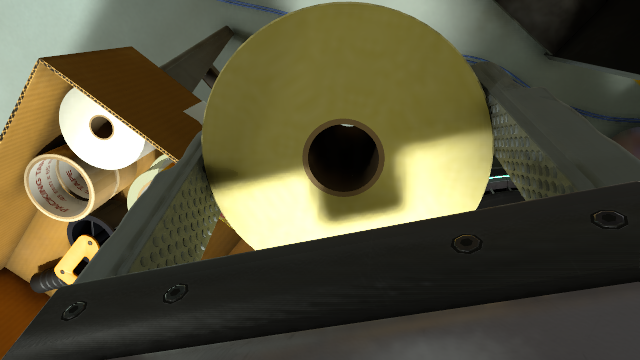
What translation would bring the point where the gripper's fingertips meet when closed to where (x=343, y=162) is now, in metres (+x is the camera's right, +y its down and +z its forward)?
(0.000, 0.017, 0.005)

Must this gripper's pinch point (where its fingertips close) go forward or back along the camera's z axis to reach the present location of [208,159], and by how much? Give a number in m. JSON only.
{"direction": "back", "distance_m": 0.027}

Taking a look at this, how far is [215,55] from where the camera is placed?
828 millimetres

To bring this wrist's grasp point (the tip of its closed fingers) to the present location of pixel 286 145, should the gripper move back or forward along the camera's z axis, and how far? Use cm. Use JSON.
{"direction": "back", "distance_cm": 3.1}

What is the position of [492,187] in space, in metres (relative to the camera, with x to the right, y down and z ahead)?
(0.326, 0.014, 0.807)

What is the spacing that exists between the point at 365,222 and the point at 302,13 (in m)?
0.077

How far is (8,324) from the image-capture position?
0.628 m

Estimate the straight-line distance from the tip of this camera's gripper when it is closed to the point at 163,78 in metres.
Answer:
0.418

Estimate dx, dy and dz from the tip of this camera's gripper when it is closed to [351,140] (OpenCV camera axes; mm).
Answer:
(6, 4, 39)

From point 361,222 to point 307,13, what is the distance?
7.6 centimetres

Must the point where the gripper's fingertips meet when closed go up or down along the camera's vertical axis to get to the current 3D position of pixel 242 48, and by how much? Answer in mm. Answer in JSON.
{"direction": "up", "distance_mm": 19}

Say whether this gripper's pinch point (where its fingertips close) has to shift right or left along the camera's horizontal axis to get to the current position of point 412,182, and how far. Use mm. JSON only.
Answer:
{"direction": "right", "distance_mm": 23}

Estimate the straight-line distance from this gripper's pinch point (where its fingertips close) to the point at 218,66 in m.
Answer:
0.881

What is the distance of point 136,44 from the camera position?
0.995 meters

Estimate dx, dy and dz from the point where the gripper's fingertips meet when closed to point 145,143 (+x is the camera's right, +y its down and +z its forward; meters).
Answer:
(-0.207, -0.016, 0.297)

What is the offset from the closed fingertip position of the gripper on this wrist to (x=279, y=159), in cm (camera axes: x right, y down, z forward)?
(-2.5, 1.7, -2.9)

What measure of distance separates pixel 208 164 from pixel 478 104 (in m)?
0.097

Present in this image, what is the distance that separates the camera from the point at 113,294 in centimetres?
8.0

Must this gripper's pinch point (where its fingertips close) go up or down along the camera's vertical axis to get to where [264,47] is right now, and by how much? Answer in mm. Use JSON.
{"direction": "up", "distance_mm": 19}

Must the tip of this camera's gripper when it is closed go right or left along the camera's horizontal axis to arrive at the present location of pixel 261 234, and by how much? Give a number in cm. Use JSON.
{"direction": "left", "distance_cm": 3.3}
